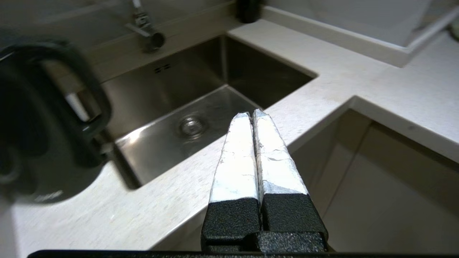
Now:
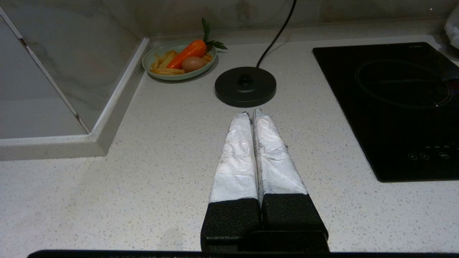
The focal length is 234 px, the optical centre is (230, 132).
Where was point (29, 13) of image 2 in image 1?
out of view
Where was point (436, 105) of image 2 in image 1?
out of view
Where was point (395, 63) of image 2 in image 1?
out of view
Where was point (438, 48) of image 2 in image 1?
out of view
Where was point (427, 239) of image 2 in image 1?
out of view
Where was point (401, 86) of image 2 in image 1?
out of view
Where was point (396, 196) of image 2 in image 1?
out of view
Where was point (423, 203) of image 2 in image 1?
out of view
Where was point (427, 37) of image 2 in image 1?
out of view
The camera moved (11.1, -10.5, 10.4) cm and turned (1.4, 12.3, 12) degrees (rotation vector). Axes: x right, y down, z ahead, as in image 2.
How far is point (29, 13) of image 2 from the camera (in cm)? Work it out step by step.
Same point in image 1: out of view, so can't triangulate
Depth ≈ 29.3 cm
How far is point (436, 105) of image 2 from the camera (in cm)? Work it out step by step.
Same point in image 1: out of view, so can't triangulate
Depth ≈ 43.8 cm
